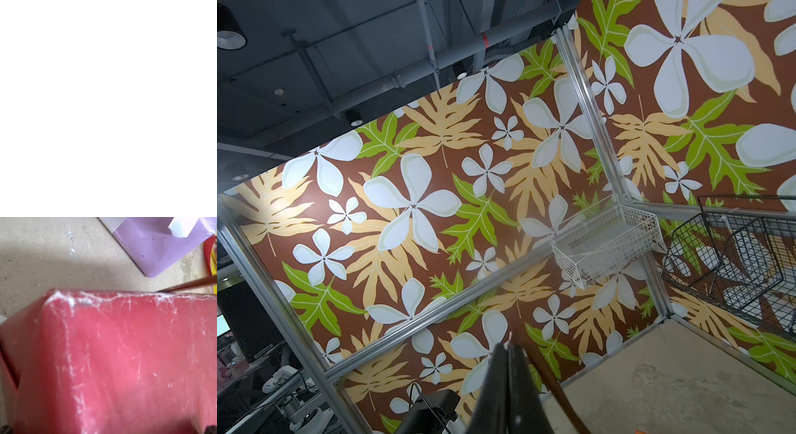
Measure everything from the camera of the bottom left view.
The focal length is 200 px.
the depth at the dark red gift box at (129, 372), in cm?
Answer: About 7.3 centimetres from the camera.
What's the distance from my viewpoint to point (100, 364), in cm?
Answer: About 6.6 centimetres from the camera.
Tell me which of point (92, 415) and point (185, 400) sits nearer to the lens.
Answer: Point (92, 415) is in front.
What's the camera's distance to point (142, 322), in cm?
Answer: That's 8.3 centimetres.
Let me check the distance from the dark red gift box at (129, 372) to point (142, 322). Measure in cm.
Answer: It's about 2.1 centimetres.
the depth at point (96, 386), in cm?
Answer: I'd say 6.4 centimetres.
How far off is point (183, 409) from whoever took this picture, in cm?
Answer: I'd say 8.9 centimetres.
camera to point (117, 344) distance pls
Measure in cm.
Answer: That's 7.2 centimetres.
